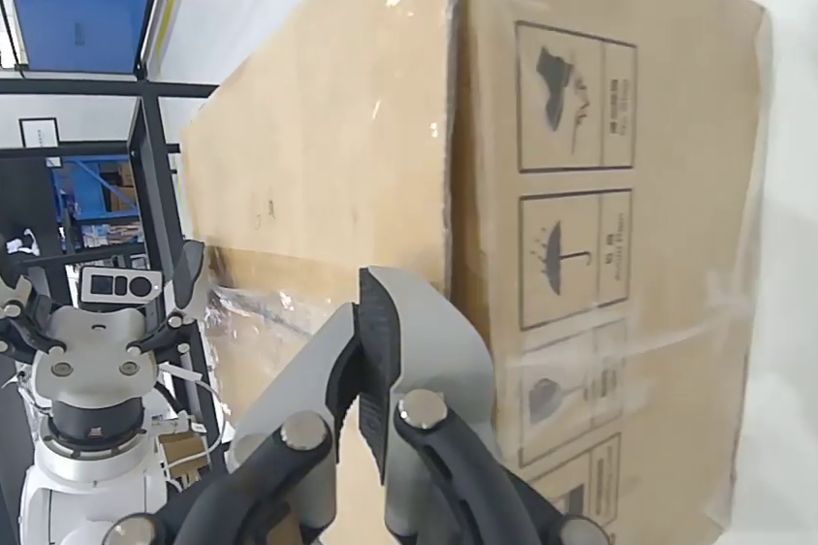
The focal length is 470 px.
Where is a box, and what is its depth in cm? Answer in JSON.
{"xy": [511, 107], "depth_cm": 10.7}
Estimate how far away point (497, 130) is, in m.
0.106
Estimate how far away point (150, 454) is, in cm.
35.1
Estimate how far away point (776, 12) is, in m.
0.173
